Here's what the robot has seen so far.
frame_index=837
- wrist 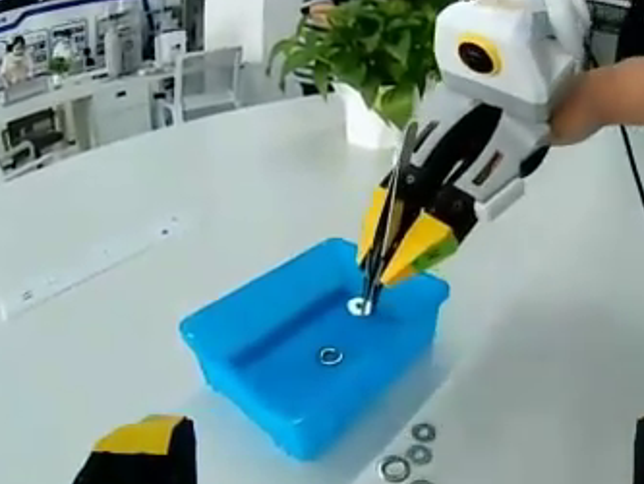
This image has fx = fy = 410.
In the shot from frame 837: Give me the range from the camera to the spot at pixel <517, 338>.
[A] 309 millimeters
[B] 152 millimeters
[A]
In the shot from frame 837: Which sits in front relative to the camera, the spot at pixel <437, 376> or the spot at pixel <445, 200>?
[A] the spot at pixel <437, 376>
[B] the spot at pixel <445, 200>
[B]
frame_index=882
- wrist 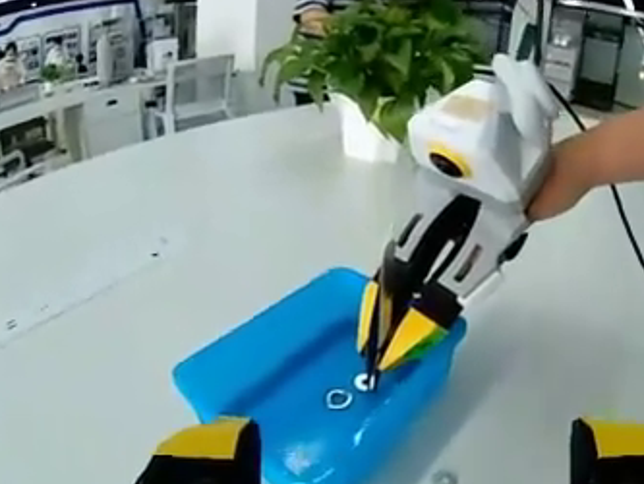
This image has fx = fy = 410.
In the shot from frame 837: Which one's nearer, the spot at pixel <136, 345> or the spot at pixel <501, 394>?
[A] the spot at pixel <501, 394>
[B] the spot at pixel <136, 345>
[A]
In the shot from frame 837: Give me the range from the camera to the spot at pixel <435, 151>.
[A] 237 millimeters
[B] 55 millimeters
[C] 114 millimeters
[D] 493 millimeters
[A]
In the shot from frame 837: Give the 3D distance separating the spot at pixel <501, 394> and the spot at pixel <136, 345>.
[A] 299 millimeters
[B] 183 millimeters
[A]
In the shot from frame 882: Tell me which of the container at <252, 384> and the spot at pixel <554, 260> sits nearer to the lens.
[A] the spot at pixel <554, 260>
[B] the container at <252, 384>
[B]
